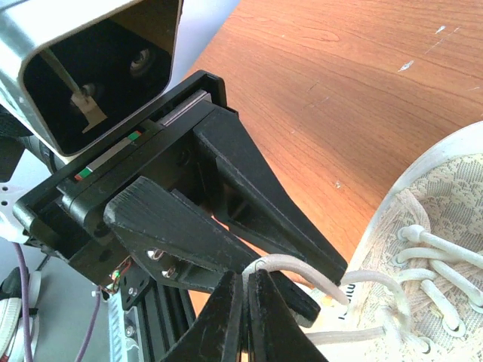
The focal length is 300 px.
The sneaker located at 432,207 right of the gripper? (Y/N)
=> Y
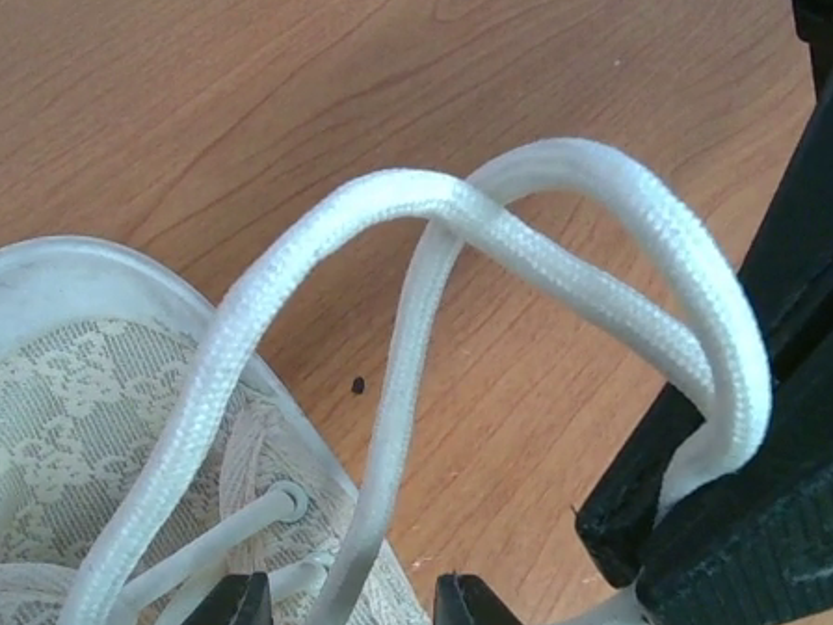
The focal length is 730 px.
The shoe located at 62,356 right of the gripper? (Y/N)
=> N
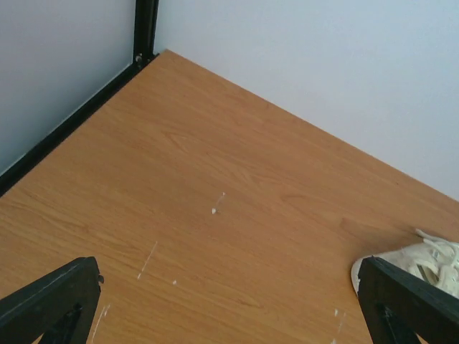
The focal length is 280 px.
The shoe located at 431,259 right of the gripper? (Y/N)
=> Y
